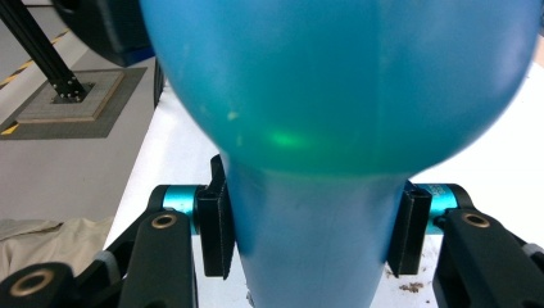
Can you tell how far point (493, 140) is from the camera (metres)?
0.280 m
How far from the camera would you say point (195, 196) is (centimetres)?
7.9 cm
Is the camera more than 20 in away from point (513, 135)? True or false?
False
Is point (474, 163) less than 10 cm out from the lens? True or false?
False
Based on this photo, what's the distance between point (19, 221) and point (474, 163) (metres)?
0.539 m
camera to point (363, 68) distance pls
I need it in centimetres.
3.8 cm
